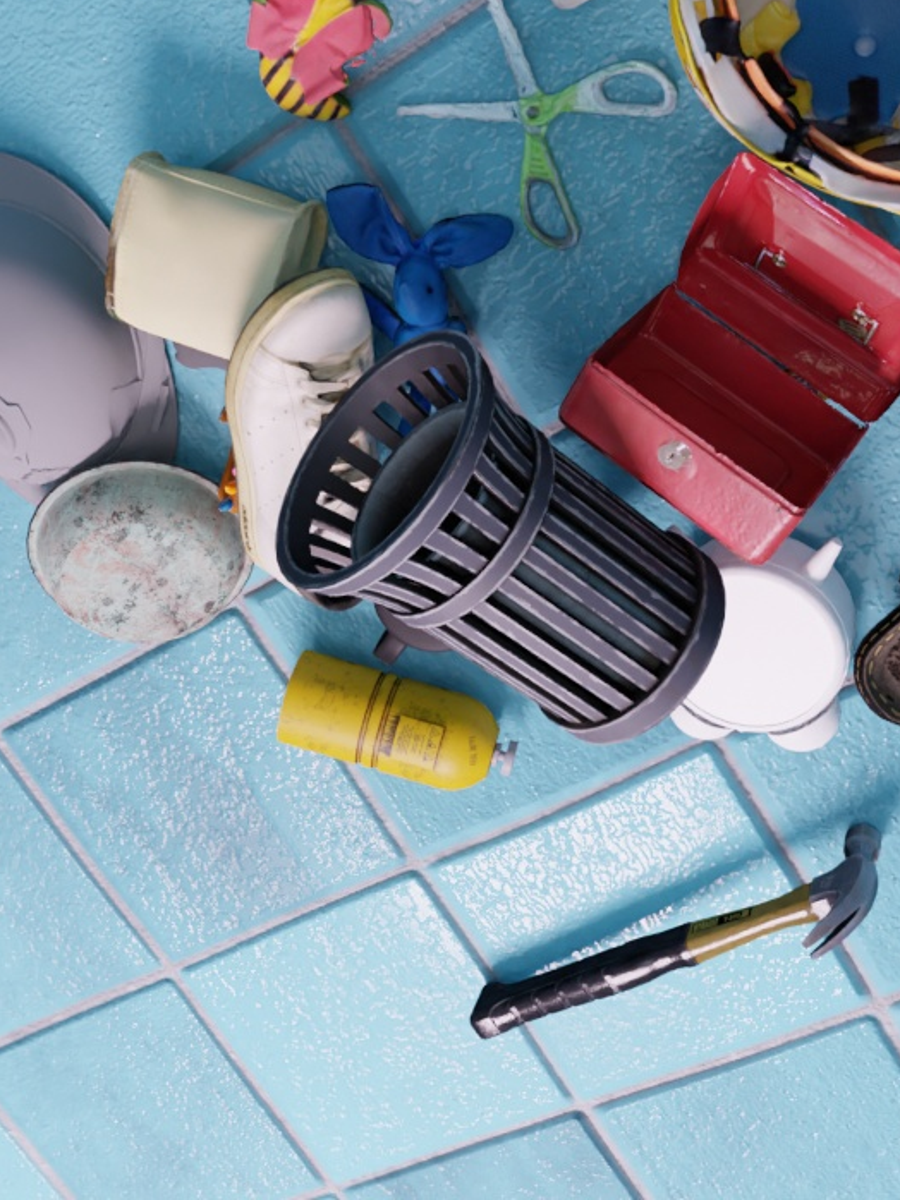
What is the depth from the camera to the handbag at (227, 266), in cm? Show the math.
Edge pixels: (114, 206), (317, 268)
Physical size across the line of sight ≈ 13.4 cm
Size in pixels = √((317 - 114)² + (268 - 206)²) = 212 px
Focal length ≈ 1580 px
Distance from the camera = focal length × physical size / size in pixels = 1580 × 13.4 / 212 = 99.9 cm
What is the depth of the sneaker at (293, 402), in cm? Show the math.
Edge pixels: (351, 276), (242, 543)
Physical size across the line of sight ≈ 18.0 cm
Size in pixels = √((351 - 242)² + (543 - 276)²) = 288 px
Distance from the camera = focal length × physical size / size in pixels = 1580 × 18.0 / 288 = 98.8 cm
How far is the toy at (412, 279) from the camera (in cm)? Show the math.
Edge pixels: (330, 225), (513, 225)
Physical size across the line of sight ≈ 11.5 cm
Size in pixels = 513 - 330 = 183 px
Distance from the camera = focal length × physical size / size in pixels = 1580 × 11.5 / 183 = 99.3 cm
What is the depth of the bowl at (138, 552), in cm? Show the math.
Edge pixels: (28, 554), (248, 554)
Physical size across the line of sight ≈ 15.2 cm
Size in pixels = 248 - 28 = 220 px
Distance from the camera = focal length × physical size / size in pixels = 1580 × 15.2 / 220 = 109.2 cm
